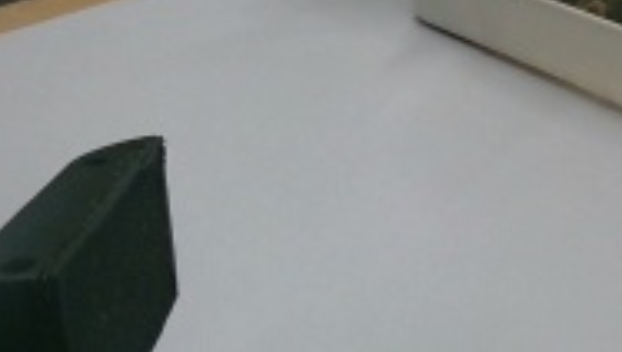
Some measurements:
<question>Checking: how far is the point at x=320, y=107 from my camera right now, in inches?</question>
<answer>Approx. 15.9 inches.</answer>
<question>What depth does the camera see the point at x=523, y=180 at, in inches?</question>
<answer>Approx. 14.1 inches.</answer>
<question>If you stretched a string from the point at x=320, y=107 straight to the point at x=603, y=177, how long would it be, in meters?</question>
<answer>Approx. 0.156 meters.</answer>
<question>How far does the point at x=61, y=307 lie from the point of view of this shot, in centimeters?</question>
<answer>Approx. 7.4 centimeters.</answer>
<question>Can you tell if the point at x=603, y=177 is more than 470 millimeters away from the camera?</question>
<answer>No.</answer>
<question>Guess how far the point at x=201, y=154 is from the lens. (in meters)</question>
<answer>Approx. 0.363 meters.</answer>
